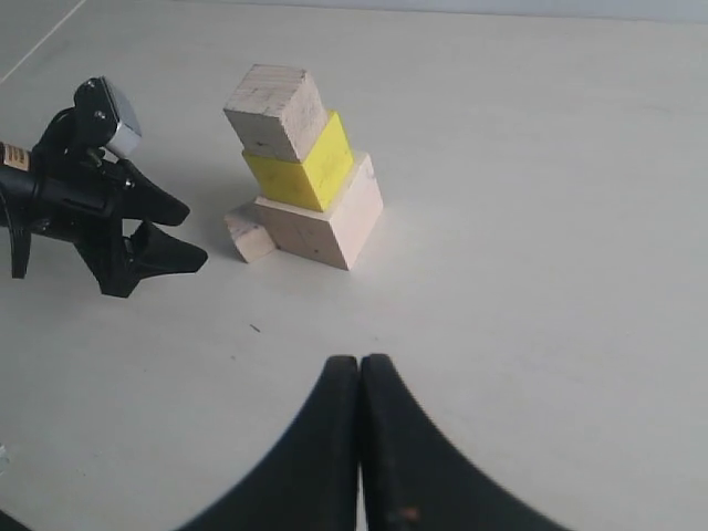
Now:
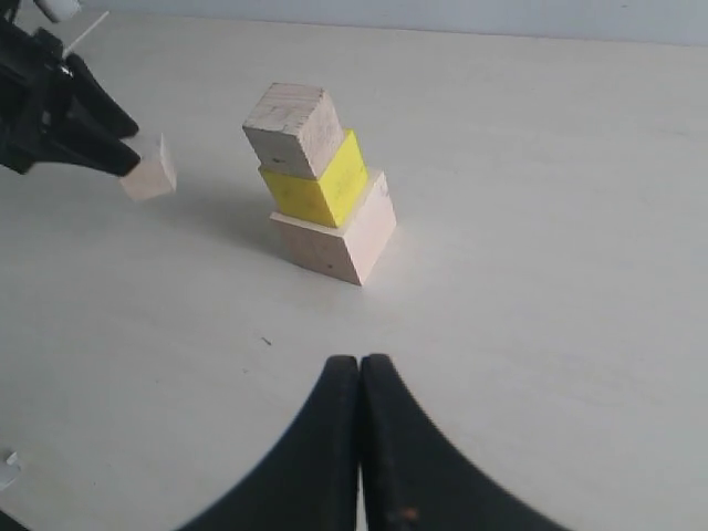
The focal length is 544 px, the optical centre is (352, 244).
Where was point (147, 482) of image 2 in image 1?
[137, 471]
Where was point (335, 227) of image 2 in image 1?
[321, 211]
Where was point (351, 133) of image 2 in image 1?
[335, 114]
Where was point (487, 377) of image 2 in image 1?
[476, 359]
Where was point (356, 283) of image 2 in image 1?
[343, 268]
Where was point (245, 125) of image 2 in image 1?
[226, 108]
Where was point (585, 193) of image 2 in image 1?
[572, 172]
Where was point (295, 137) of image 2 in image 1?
[278, 120]
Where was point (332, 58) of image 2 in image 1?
[316, 38]
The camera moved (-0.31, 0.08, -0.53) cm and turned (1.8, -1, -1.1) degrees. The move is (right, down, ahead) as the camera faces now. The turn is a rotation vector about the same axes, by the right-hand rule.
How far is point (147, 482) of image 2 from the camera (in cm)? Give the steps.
Match in image 1: (137, 471)
Lens distortion: small
Without the rotation = (137, 471) rotated by (-1.8, 1, 1.1) degrees = (141, 486)
Disparity in x = 141 - 147 = -6 px, too small to triangulate
Estimated depth ≈ 45.8 cm
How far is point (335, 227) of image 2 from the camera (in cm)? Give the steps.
Match in image 1: (321, 211)
Lens distortion: small
Without the rotation = (321, 211) rotated by (-1.8, 1, 1.1) degrees = (331, 228)
Disparity in x = 331 - 335 = -4 px, too small to triangulate
Estimated depth ≈ 46.7 cm
